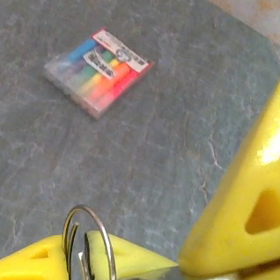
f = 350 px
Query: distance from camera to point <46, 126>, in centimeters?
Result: 40.2 cm.
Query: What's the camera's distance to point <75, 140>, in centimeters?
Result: 40.8 cm.
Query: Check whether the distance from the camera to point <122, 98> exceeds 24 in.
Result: No.
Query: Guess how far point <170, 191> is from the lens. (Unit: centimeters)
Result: 42.1 cm.
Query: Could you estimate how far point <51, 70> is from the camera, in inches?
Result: 16.8 in.
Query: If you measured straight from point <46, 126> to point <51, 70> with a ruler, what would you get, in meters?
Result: 0.077 m.
